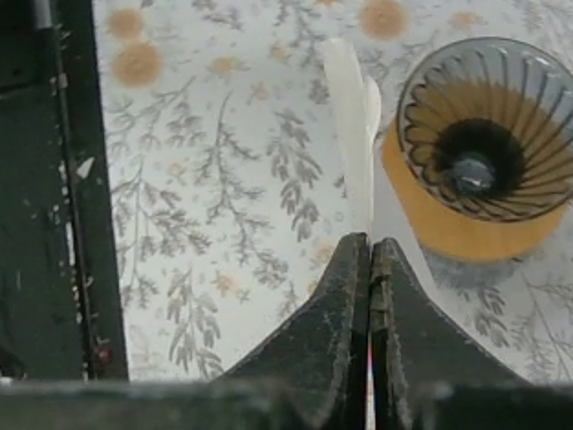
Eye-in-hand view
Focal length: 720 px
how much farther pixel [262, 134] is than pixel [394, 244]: 42 centimetres
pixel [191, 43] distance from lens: 59 centimetres
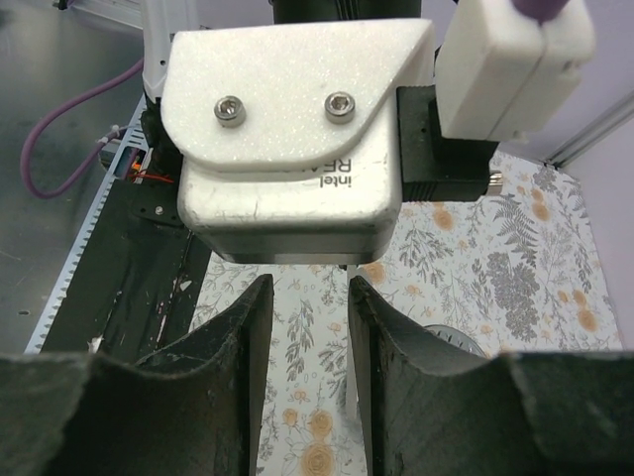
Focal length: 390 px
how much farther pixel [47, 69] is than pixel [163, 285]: 9 centimetres
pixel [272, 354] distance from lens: 48 centimetres
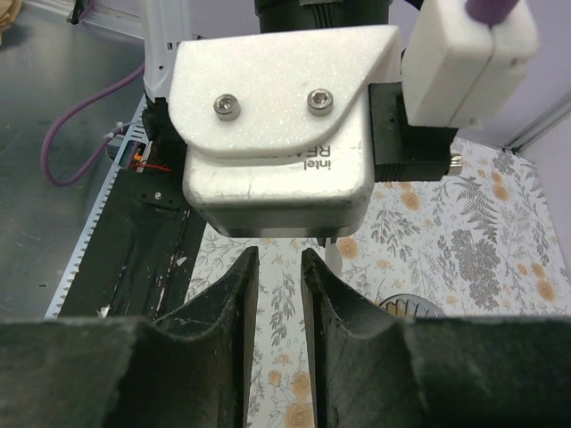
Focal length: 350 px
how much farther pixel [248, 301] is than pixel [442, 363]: 8 centimetres
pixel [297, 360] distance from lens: 48 centimetres
